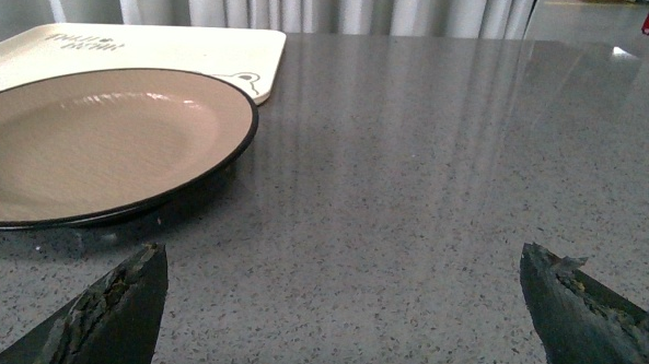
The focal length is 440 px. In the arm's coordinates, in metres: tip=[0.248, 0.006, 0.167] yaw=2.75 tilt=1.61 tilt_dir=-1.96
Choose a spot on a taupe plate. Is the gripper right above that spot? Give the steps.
Taupe plate: at (95, 147)
Where the gripper would land: below the image
Gap right in the image ≈ -0.167 m
Gap up in the image ≈ 0.222 m
Image right, in the arm's axes = (cos(yaw), sin(yaw)) = (cos(2.75), sin(2.75)) = (-0.924, 0.382)
Image up, in the arm's axes = (-sin(yaw), cos(yaw)) = (-0.382, -0.924)
Move = gap right × image right + gap up × image up = -0.167 × (-0.924, 0.382) + 0.222 × (-0.382, -0.924) = (0.070, -0.269) m
Goal = tip + move = (0.248, 0.006) + (0.070, -0.269) = (0.318, -0.263) m
Distance to move = √(0.070² + (-0.269)²) = 0.278 m
Lined up (within 0.02 m)? 0.278 ≥ 0.02, so no
